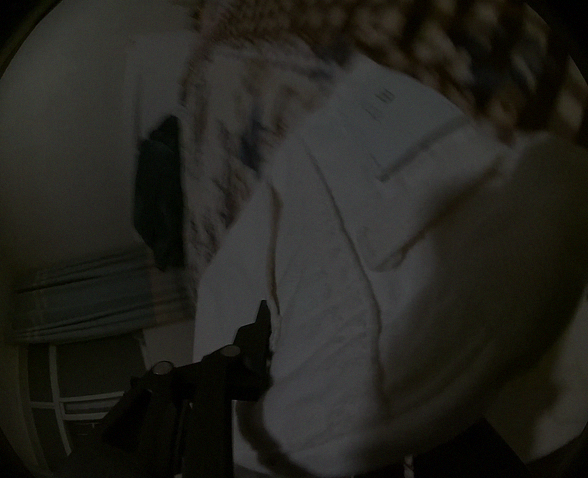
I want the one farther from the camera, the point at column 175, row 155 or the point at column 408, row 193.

The point at column 175, row 155.

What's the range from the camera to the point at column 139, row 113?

101.6 centimeters.

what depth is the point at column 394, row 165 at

7.9 centimeters.

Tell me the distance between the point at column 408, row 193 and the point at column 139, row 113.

165.9 centimeters.

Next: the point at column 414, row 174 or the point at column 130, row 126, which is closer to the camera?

The point at column 414, row 174.

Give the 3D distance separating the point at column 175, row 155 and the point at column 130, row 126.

41.9 centimeters.

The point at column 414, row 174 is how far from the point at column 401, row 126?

2.2 centimeters.

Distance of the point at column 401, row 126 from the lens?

7.5 centimeters.

